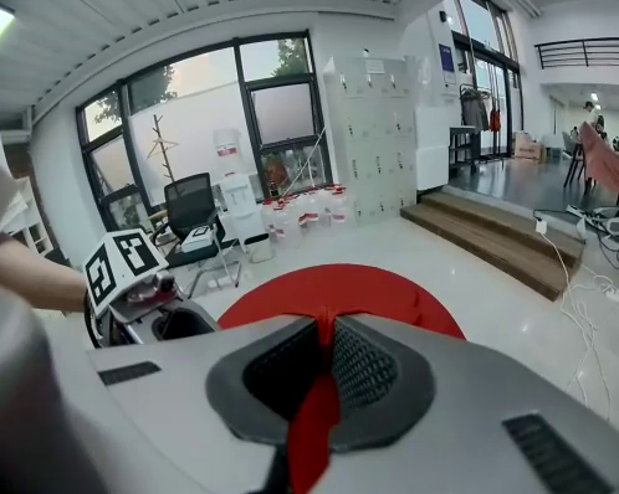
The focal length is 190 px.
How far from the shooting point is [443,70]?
1638 mm

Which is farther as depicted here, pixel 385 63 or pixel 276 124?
pixel 276 124

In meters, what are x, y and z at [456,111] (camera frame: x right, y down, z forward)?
(2.330, -2.122, 1.974)

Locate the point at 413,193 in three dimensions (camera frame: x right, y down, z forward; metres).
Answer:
(1.264, -0.641, 2.014)

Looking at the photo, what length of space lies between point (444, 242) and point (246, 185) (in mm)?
1985

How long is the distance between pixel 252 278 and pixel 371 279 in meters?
1.444

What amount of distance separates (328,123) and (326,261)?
1.640 metres

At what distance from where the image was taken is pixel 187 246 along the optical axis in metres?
1.394

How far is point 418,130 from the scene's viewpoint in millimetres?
1657

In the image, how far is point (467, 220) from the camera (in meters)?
1.454

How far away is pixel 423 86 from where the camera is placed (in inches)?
68.92

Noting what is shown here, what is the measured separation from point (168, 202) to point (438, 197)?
9.341 feet

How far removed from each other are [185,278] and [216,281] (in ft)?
1.615

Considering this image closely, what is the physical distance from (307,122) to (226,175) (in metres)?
1.293

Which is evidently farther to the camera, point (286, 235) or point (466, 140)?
point (466, 140)

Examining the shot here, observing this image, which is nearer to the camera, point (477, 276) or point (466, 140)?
point (477, 276)

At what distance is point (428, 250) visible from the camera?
4.779ft

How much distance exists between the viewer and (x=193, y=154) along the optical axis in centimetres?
205.7

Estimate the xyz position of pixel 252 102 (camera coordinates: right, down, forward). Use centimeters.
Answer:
(-74.8, -176.1, 189.3)

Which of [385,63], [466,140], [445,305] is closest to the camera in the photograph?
[445,305]

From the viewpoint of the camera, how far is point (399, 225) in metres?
1.931

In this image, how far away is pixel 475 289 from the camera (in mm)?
970

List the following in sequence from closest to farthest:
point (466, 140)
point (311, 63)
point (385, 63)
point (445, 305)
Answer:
point (445, 305)
point (385, 63)
point (311, 63)
point (466, 140)
